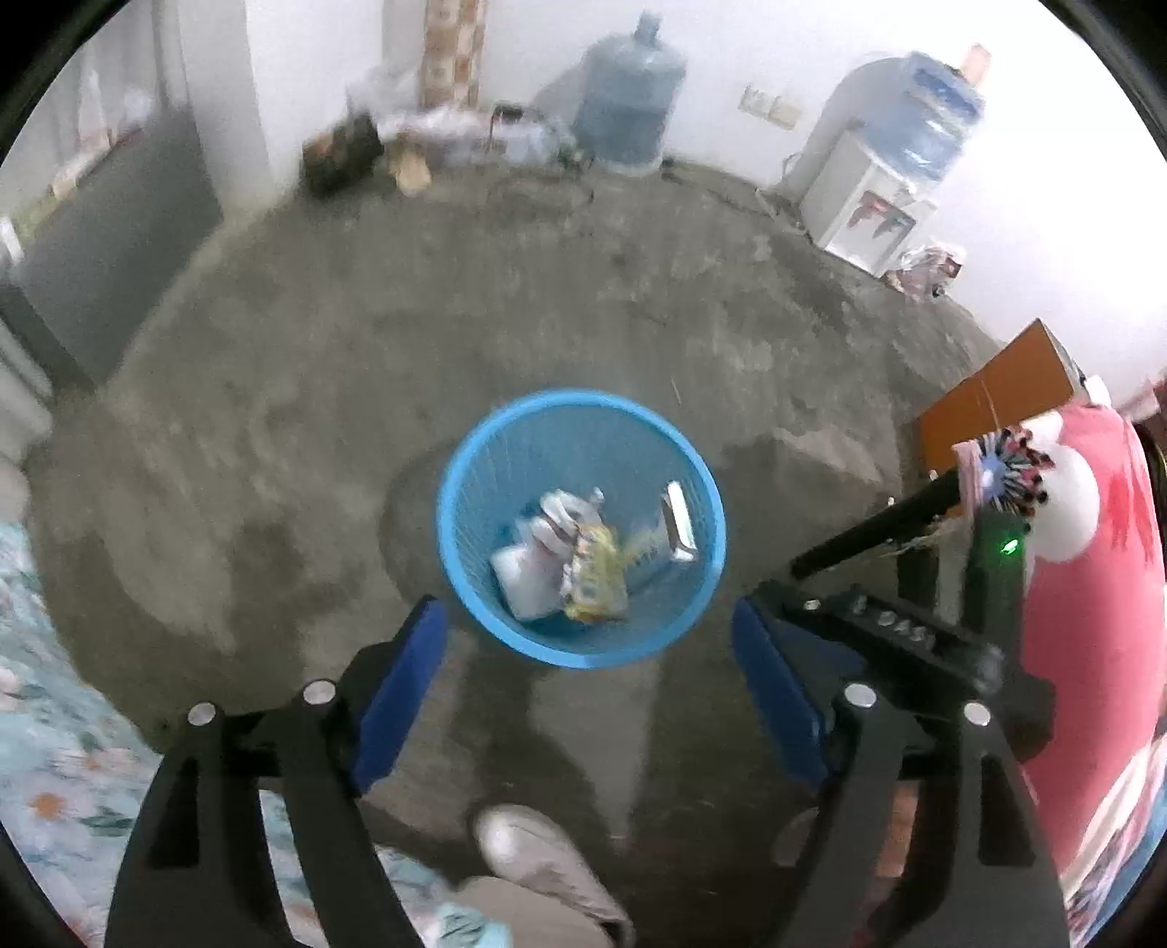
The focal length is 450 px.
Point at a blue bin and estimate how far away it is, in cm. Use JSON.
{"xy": [577, 443], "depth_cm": 46.8}
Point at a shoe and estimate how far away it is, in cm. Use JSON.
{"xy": [524, 847], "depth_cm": 38.7}
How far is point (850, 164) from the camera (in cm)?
81.9
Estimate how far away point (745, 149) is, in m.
1.01
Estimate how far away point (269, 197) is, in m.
0.78
